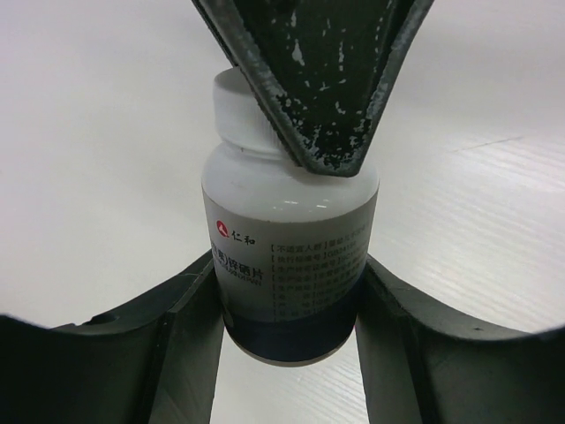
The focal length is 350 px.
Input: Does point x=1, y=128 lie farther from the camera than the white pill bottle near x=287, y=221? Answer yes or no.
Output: Yes
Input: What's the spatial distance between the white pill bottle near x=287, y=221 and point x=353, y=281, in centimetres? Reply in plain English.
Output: The distance of the white pill bottle near x=287, y=221 from point x=353, y=281 is about 3.6 centimetres.
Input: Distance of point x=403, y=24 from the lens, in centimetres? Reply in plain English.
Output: The distance from the camera to point x=403, y=24 is 6.1 centimetres.
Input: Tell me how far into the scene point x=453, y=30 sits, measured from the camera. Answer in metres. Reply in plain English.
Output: Point x=453, y=30 lies at roughly 0.238 metres from the camera.
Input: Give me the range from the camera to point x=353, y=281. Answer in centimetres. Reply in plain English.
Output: The estimated depth of point x=353, y=281 from the camera is 10.4 centimetres.
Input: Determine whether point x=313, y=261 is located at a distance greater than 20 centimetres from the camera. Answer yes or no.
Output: No
